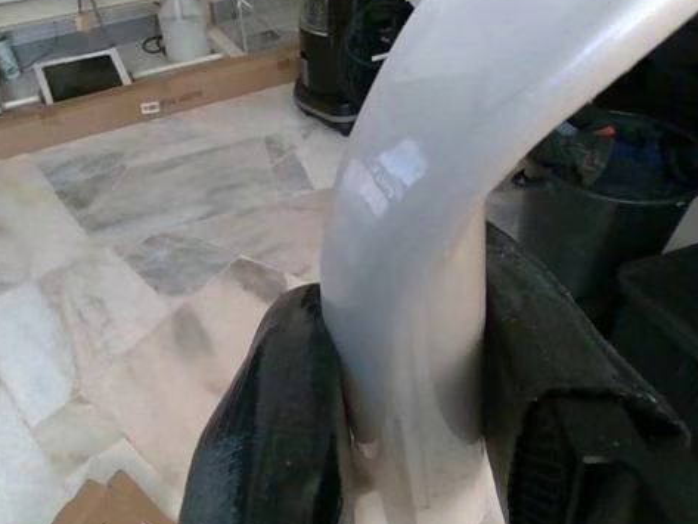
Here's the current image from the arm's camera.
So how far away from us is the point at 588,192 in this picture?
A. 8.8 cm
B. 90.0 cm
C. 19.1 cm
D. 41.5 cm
B.
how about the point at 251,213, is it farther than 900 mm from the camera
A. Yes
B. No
A.
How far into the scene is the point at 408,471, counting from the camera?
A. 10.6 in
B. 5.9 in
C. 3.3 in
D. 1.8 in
C.
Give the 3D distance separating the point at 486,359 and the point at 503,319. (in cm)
0.6 cm
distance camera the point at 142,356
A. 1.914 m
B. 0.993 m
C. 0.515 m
B.
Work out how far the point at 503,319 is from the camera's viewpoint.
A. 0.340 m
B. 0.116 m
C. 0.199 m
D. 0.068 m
D.
